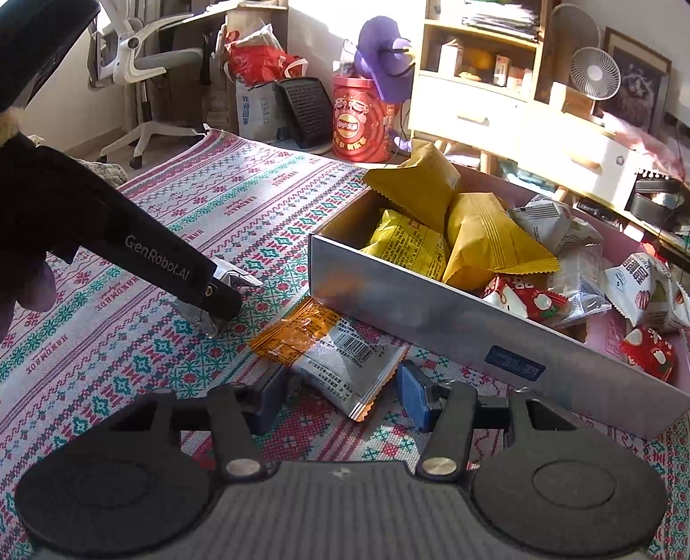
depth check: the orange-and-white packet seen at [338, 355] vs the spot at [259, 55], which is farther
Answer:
The spot at [259, 55]
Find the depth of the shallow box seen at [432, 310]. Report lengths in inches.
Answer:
6.6 in
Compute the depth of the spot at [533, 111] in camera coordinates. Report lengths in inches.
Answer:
31.3 in
